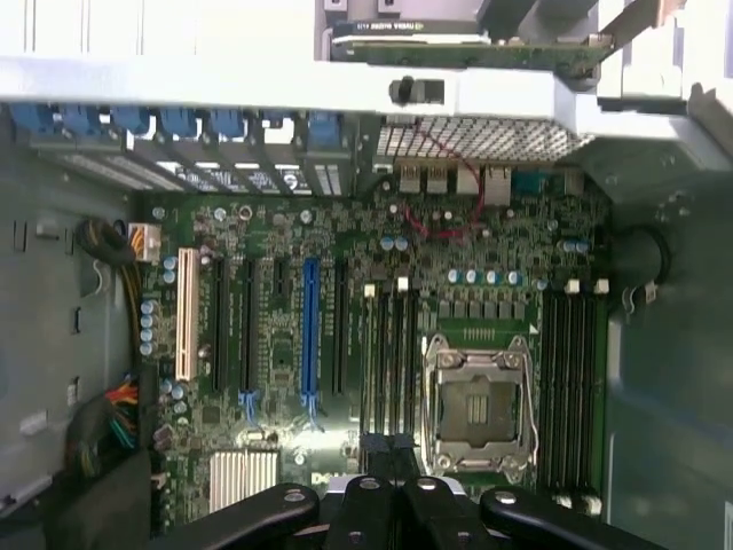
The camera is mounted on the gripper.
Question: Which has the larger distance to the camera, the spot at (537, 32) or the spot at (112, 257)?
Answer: Out of the spot at (537, 32) and the spot at (112, 257), the one further from the camera is the spot at (537, 32).

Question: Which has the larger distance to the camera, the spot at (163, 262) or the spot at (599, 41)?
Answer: Out of the spot at (163, 262) and the spot at (599, 41), the one further from the camera is the spot at (163, 262).

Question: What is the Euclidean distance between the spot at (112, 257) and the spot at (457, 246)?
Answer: In the real scene, the spot at (112, 257) and the spot at (457, 246) are separated by 8.6 in, point to point.

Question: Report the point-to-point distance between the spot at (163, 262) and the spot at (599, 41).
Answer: Going straight from the spot at (163, 262) to the spot at (599, 41) covers 12.0 in.

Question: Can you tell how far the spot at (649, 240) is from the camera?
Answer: Along the camera's viewing axis, the spot at (649, 240) is 10.9 in out.

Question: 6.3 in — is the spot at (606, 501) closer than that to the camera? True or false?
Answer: false

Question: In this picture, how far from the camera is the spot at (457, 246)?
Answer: The spot at (457, 246) is at a depth of 12.5 in.

